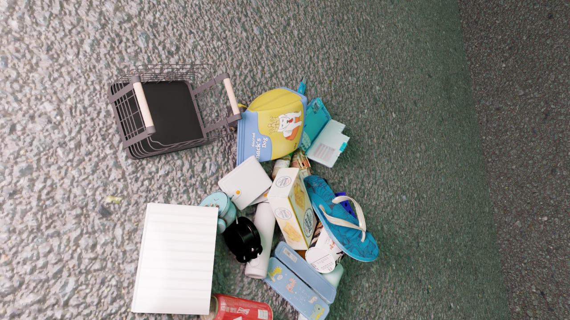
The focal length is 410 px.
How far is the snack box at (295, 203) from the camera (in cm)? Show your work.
Endpoints: (279, 169), (306, 250)
Real size ≈ 22.2 cm
Size in pixels = √((306 - 279)² + (250 - 169)²) = 85 px
Distance from the camera = focal length × real size / size in pixels = 410 × 22.2 / 85 = 107.1 cm
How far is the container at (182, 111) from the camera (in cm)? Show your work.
Endpoints: (113, 111), (240, 111)
Real size ≈ 26.8 cm
Size in pixels = 240 - 113 = 127 px
Distance from the camera = focal length × real size / size in pixels = 410 × 26.8 / 127 = 86.5 cm
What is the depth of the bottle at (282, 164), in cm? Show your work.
Endpoints: (291, 153), (272, 179)
Real size ≈ 8.9 cm
Size in pixels = √((291 - 272)² + (179 - 153)²) = 32 px
Distance from the camera = focal length × real size / size in pixels = 410 × 8.9 / 32 = 114.0 cm
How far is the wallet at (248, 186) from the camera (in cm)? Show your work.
Endpoints: (222, 191), (259, 162)
Real size ≈ 11.5 cm
Size in pixels = √((259 - 222)² + (191 - 162)²) = 47 px
Distance from the camera = focal length × real size / size in pixels = 410 × 11.5 / 47 = 100.3 cm
